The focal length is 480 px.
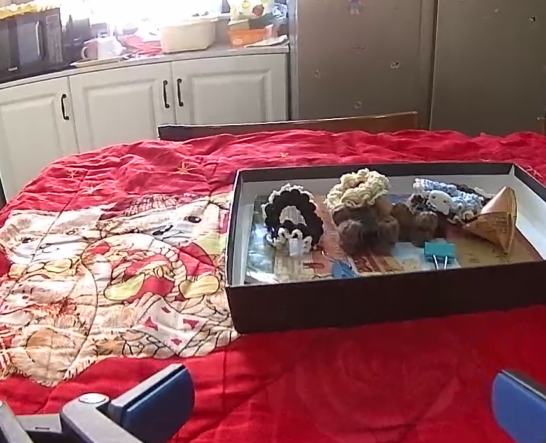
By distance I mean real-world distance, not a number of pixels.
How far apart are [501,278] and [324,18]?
1.26 m

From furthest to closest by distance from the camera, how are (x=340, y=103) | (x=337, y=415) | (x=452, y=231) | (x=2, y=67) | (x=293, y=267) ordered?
(x=2, y=67), (x=340, y=103), (x=452, y=231), (x=293, y=267), (x=337, y=415)

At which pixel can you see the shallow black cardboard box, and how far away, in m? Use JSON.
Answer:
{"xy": [417, 290], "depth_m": 0.312}

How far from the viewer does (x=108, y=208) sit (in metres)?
0.52

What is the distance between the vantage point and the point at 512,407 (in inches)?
4.32

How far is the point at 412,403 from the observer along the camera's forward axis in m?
0.26

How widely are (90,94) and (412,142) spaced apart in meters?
1.55

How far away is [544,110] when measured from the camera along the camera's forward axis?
1.47m

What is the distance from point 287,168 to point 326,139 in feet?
0.63

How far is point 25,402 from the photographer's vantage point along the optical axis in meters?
0.27

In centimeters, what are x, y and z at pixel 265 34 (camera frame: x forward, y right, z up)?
(185.4, -5.2, 77.1)

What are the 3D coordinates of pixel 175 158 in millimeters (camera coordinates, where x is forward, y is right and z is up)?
(631, -134, 86)

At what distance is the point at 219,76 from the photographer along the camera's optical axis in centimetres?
180.2

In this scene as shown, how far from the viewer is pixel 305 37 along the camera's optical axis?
1.40 m

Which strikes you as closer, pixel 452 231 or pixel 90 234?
pixel 452 231

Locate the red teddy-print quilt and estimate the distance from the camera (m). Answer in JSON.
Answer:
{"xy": [111, 258], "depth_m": 0.427}

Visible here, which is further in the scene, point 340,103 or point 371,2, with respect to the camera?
point 340,103

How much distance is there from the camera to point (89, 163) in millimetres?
657

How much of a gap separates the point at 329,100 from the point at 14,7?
1435 millimetres
